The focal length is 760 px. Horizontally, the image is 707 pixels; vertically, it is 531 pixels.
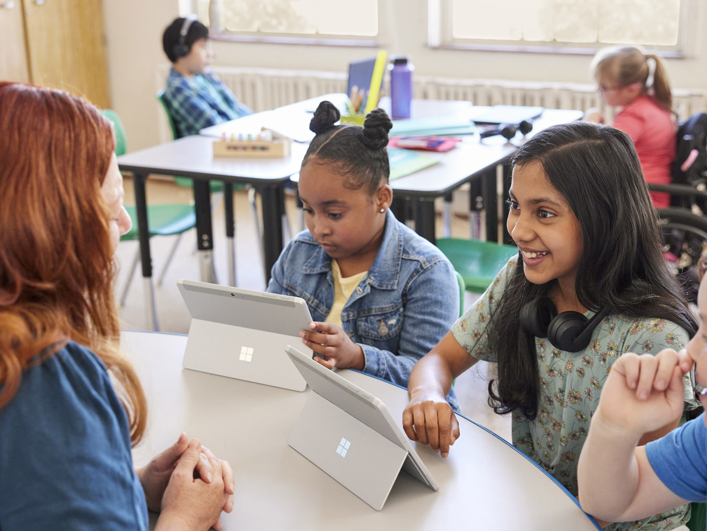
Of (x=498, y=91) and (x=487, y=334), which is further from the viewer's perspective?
(x=498, y=91)

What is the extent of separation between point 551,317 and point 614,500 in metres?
0.36

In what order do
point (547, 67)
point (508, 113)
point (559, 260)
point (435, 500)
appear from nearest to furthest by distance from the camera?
1. point (435, 500)
2. point (559, 260)
3. point (508, 113)
4. point (547, 67)

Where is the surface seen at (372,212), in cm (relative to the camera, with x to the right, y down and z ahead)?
(4, -11, 152)

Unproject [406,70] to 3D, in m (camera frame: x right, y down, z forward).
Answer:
(0.21, -0.77, 3.00)

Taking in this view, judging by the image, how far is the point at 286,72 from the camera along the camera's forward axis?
4.64 metres

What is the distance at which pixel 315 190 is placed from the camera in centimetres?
149

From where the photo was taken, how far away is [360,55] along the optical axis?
4.46m

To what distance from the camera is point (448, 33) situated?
427 cm

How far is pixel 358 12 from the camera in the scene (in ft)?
14.7

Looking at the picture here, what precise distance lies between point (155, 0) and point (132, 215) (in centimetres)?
251

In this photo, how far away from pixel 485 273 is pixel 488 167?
33cm

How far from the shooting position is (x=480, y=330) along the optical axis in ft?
4.14

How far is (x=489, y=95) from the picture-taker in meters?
4.10

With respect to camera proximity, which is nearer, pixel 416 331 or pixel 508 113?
pixel 416 331

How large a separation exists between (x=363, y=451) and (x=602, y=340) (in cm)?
42

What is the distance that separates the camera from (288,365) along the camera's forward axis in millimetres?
1169

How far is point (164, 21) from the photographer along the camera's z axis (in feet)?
16.4

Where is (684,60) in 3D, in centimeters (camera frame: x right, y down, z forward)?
(162, -100, 368)

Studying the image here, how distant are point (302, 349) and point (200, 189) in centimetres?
156

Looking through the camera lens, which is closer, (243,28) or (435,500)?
(435,500)

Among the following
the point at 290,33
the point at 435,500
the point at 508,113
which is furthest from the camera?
the point at 290,33

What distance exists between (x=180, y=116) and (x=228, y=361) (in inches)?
91.5
